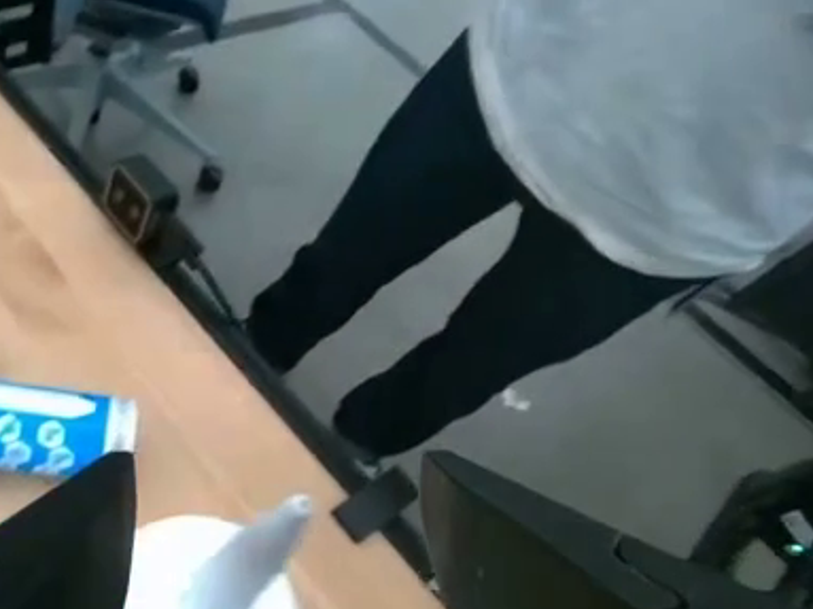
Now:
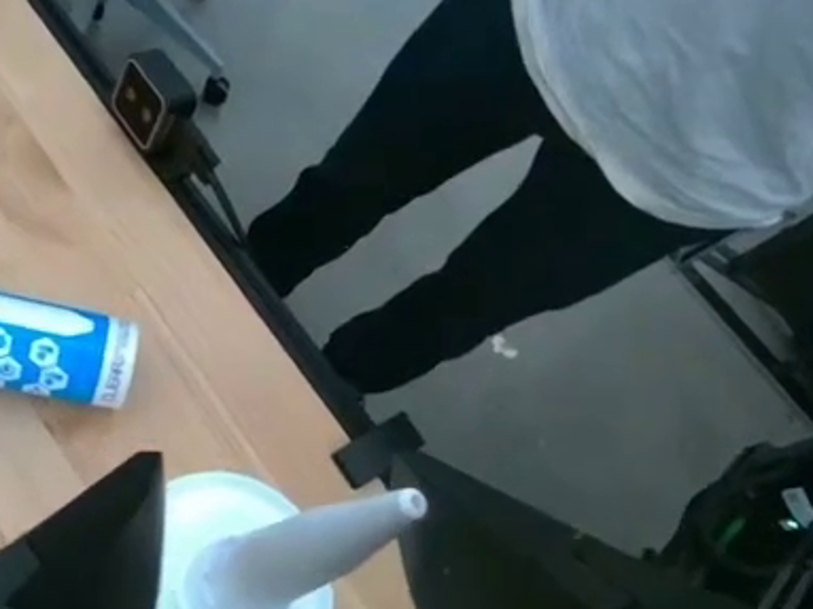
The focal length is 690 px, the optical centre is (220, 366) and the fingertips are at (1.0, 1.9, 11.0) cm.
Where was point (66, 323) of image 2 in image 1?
[70, 406]
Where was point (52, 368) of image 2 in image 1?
[58, 448]
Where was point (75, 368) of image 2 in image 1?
[80, 447]
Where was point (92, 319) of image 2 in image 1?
[94, 400]
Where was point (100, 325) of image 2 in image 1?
[102, 406]
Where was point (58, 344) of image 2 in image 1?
[63, 426]
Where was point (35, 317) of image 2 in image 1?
[41, 402]
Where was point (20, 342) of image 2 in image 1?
[28, 427]
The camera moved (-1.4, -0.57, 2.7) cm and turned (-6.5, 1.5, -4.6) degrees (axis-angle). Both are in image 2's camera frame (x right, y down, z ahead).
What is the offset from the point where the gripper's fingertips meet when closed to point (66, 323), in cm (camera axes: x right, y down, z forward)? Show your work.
Match in image 1: (70, 406)
Lens distortion: small
With the camera's turn undone = (70, 406) rotated by (6.5, -1.5, 4.6) degrees = (51, 315)
Disparity in x = 51 − 66 = -15 px
Pixels from centre = 51 − 220 = -169 px
Depth = (focal length × move right − pixels from centre × move ahead) / disparity = (690 × (-1.4) − (-169) × 2.7) / (-15) = (-966 − (-456.3)) / (-15) = -509.7 / (-15) = 34.0 cm
Right of the camera = (x − centre x) × depth / focal length = (66 − 220) × 34.0 / 690 = -7.6 cm
Down from the camera = (y − centre y) × depth / focal length = (323 − 366) × 34.0 / 690 = -2.1 cm
Offset = (right, down, depth) − fingertips = (-7.6, -2.1, 34.0) − (1.0, 1.9, 11.0) = (-8.6, -4.0, 23.0) cm
Would the fingertips close on that exact spot? no
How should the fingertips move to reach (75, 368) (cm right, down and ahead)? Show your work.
Match in image 1: (80, 447)
Lens distortion: small
With the camera's turn undone = (80, 447) rotated by (6.5, -1.5, 4.6) degrees = (59, 356)
Disparity in x = 59 − 75 = -16 px
Pixels from centre = 59 − 220 = -161 px
Depth = (focal length × move right − pixels from centre × move ahead) / disparity = (690 × (-1.4) − (-161) × 2.7) / (-16) = (-966 − (-434.7)) / (-16) = -531.3 / (-16) = 33.2 cm
Right of the camera = (x − centre x) × depth / focal length = (75 − 220) × 33.2 / 690 = -7.0 cm
Down from the camera = (y − centre y) × depth / focal length = (368 − 366) × 33.2 / 690 = 0.1 cm
Offset = (right, down, depth) − fingertips = (-7.0, 0.1, 33.2) − (1.0, 1.9, 11.0) = (-8.0, -1.8, 22.2) cm
Would the fingertips close on that exact spot? no
